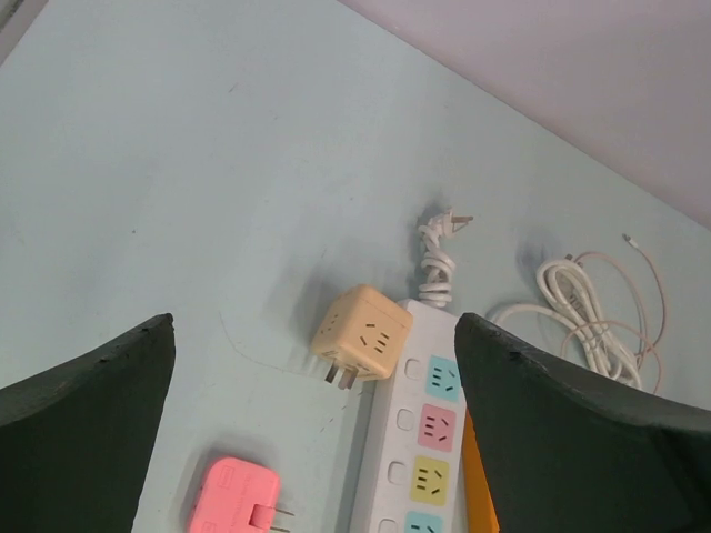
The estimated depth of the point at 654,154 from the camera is 25 inches.
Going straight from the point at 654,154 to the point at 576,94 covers 6 inches.
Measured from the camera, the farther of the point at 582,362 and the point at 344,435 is the point at 582,362.
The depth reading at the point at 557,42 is 21 inches.
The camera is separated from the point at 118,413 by 4 inches.
